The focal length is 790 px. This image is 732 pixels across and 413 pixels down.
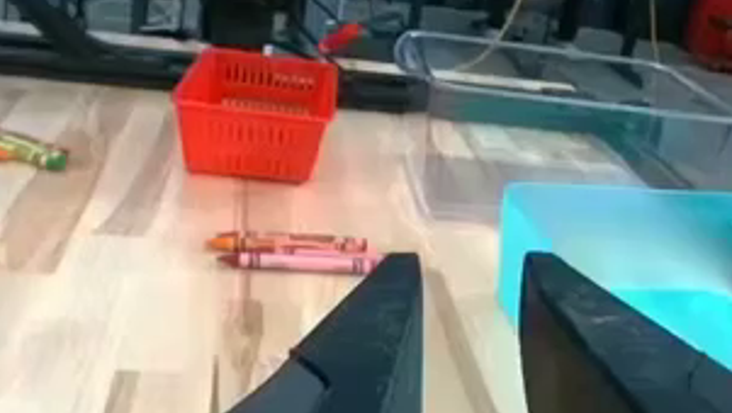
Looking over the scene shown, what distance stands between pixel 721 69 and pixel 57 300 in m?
4.680

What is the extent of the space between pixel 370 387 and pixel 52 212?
419 mm

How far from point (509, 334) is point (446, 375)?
0.053 metres

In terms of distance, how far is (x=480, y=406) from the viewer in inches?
13.79

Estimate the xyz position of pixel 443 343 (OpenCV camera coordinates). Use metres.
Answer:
(0.039, 0.067, 0.388)

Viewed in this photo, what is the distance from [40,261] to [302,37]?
1.255 ft

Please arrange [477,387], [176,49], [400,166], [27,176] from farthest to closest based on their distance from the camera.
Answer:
[176,49] → [400,166] → [27,176] → [477,387]

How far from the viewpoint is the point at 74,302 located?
14.98 inches

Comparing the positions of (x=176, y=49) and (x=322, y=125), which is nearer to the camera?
(x=322, y=125)

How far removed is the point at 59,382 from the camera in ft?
1.089

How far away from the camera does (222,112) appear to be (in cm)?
50.3

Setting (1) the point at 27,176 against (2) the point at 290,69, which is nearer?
(1) the point at 27,176

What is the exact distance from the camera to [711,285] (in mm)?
499

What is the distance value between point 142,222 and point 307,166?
0.117m

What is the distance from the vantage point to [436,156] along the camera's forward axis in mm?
577

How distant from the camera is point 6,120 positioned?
0.552 m

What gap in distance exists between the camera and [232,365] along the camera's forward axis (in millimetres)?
355

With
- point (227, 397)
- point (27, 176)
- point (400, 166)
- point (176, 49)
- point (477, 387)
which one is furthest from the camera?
point (176, 49)

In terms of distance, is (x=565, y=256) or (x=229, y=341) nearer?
(x=229, y=341)

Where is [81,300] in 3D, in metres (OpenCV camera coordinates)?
(-0.134, 0.044, 0.383)

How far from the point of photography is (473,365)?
0.376 m

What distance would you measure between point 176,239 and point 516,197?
194 millimetres

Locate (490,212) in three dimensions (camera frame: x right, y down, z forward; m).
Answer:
(0.083, 0.003, 0.522)
